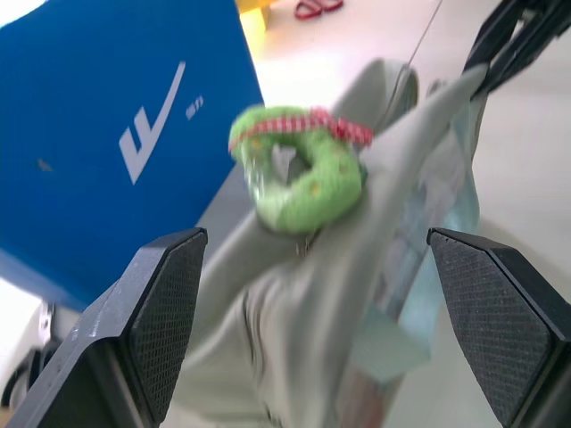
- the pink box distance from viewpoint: no pink box in view
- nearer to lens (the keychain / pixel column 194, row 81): the keychain
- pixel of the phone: not in this picture
